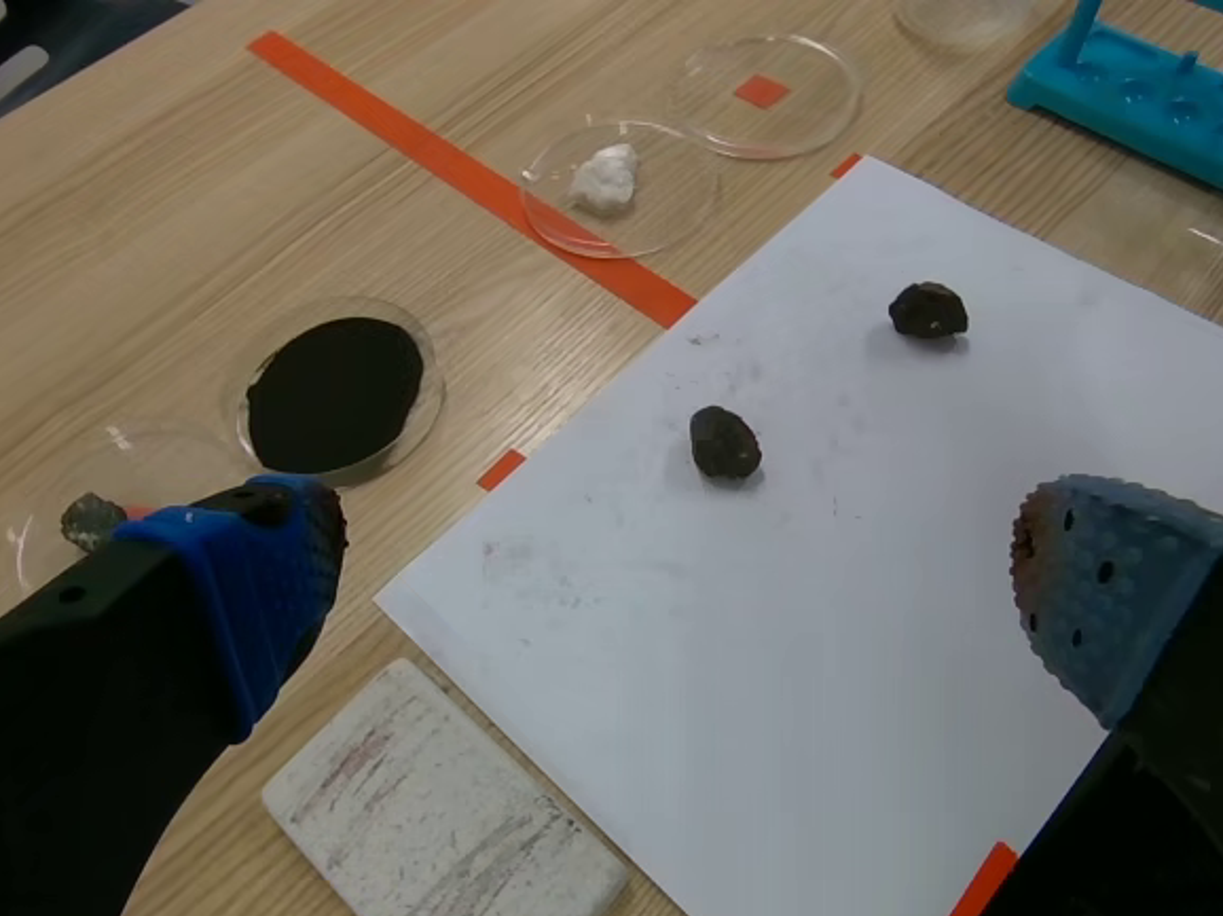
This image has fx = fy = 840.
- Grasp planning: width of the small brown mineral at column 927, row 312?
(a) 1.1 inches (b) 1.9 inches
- a
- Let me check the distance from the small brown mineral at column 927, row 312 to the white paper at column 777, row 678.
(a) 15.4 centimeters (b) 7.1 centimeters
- a
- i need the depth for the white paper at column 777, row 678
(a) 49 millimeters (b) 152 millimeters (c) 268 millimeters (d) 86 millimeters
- c
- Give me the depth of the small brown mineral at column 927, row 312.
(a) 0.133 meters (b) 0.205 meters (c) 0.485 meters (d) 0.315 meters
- d
